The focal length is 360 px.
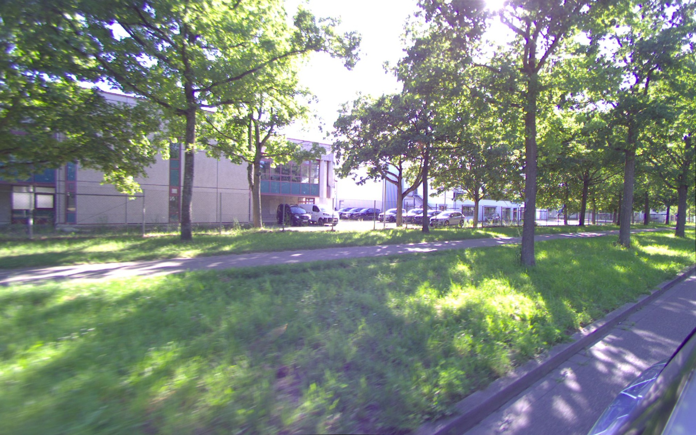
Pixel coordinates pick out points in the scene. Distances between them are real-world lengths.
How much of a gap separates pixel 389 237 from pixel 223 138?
10.3 meters

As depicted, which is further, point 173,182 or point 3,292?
point 173,182

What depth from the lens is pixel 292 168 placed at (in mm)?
35645

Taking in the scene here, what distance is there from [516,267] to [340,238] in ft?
20.2

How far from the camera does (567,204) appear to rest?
4246cm

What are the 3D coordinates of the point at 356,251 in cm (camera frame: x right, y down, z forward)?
(39, 110, 1073)

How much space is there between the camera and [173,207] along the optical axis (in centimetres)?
2422

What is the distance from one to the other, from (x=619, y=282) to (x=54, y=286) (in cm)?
946

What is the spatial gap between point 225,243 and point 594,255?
11809 millimetres

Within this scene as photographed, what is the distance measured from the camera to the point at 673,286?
7.68 meters

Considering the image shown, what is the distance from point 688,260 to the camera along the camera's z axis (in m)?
10.6

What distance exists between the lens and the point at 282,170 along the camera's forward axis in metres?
37.8

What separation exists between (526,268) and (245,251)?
23.6ft

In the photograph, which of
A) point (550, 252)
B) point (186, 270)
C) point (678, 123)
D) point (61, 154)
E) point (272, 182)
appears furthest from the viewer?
point (272, 182)

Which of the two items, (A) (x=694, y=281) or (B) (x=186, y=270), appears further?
(A) (x=694, y=281)

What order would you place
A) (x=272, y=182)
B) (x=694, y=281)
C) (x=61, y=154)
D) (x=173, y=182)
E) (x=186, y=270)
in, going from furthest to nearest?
(x=272, y=182) > (x=173, y=182) > (x=61, y=154) > (x=694, y=281) > (x=186, y=270)

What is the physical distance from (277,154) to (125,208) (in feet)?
37.8

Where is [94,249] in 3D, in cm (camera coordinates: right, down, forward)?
(-636, 89, 921)

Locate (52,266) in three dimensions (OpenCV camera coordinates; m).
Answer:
(-5.69, 1.01, 7.04)

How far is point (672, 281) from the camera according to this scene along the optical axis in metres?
7.69

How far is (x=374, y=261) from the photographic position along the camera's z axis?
8551 millimetres

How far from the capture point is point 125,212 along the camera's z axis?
73.1 feet

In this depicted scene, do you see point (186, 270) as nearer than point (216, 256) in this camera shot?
Yes
